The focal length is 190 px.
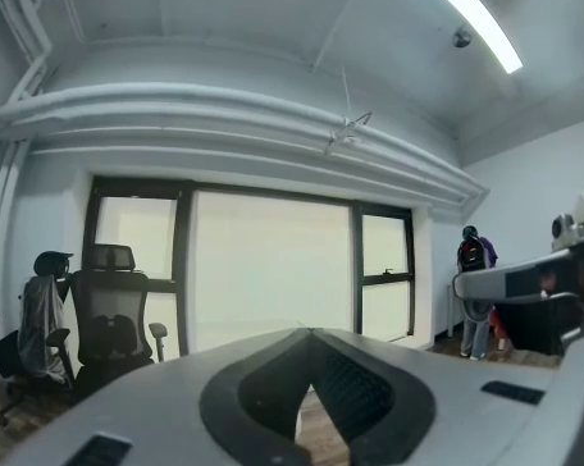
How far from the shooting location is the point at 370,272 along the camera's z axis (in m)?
2.133

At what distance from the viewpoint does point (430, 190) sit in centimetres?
224.6

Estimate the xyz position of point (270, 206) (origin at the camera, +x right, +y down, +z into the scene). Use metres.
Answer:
(-0.209, -0.259, 1.890)

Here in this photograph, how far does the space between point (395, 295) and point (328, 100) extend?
7.941ft

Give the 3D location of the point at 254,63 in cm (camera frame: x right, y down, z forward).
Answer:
(-39.9, -165.2, 151.7)

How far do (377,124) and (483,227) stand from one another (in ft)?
7.444

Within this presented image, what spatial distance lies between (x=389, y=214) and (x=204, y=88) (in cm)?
230.4

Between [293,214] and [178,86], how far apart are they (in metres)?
1.430

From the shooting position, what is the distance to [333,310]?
76.42 inches

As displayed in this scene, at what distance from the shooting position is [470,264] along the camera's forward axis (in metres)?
1.577

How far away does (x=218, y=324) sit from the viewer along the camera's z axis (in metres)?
1.593

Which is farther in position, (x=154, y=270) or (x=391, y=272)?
(x=391, y=272)

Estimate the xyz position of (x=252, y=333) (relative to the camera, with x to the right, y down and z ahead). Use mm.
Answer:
(-371, 930, 1668)

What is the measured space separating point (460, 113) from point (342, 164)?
8.541 ft

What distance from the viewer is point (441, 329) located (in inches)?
81.07

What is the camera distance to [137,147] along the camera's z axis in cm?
124.7

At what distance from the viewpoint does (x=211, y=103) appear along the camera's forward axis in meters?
0.972

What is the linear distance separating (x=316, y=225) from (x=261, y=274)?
0.753 meters

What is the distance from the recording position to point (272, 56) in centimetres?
159.4

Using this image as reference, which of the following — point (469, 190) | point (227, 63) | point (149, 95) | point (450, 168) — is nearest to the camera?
point (149, 95)

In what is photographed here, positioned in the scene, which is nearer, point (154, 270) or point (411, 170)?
point (154, 270)

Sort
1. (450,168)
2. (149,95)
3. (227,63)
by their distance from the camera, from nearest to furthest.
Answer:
(149,95) → (227,63) → (450,168)

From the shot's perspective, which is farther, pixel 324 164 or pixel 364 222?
pixel 364 222
